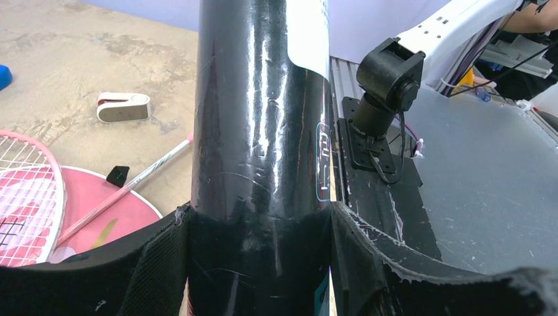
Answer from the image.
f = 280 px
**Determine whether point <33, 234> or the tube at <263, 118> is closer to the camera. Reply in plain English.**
Between point <33, 234> and the tube at <263, 118>, the lens is nearest to the tube at <263, 118>.

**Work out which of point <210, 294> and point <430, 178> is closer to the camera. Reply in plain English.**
Looking at point <210, 294> and point <430, 178>, the camera sits closer to point <210, 294>.

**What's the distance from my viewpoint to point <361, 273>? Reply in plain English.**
Point <361, 273> appears at a camera distance of 98 millimeters.

